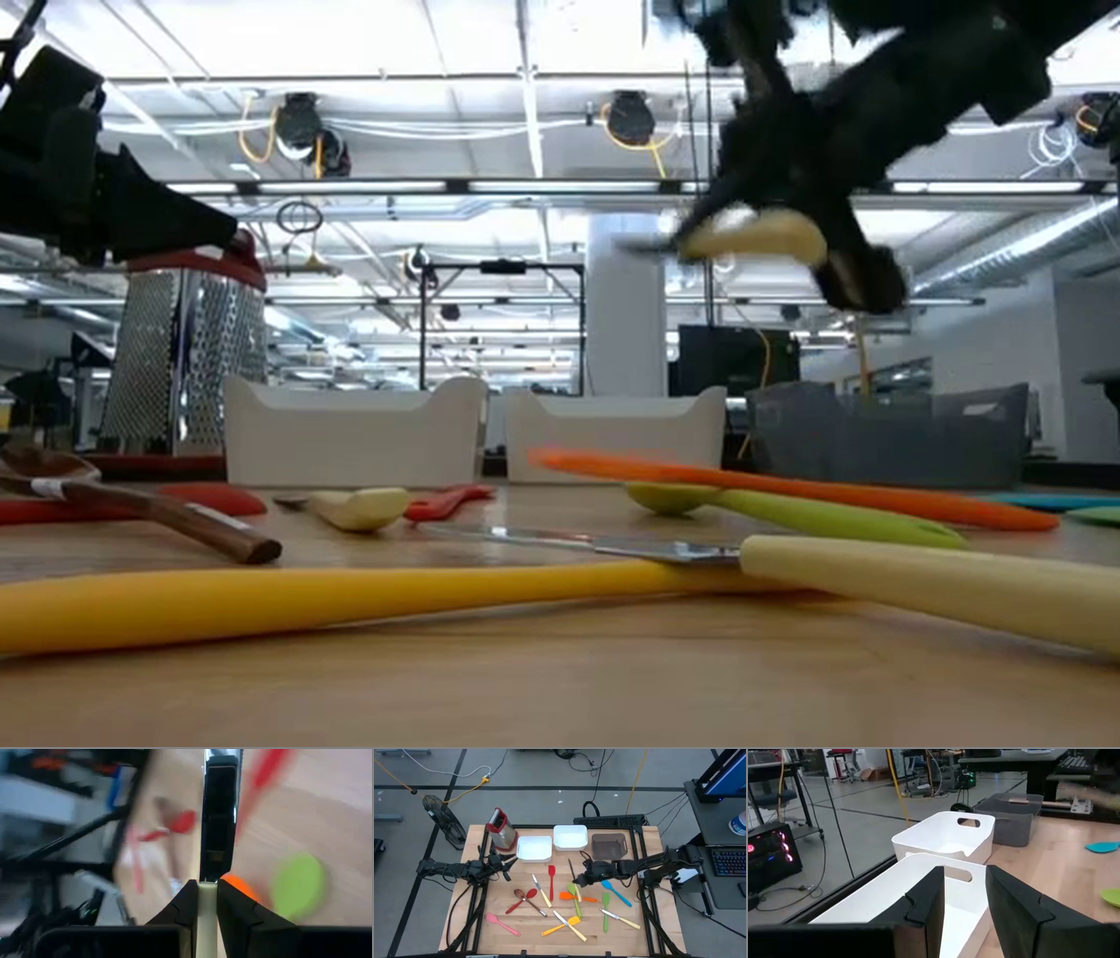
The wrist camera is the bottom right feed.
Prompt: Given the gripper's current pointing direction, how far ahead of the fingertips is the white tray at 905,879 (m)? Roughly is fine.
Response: 0.19

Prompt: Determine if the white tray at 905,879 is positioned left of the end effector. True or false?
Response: true

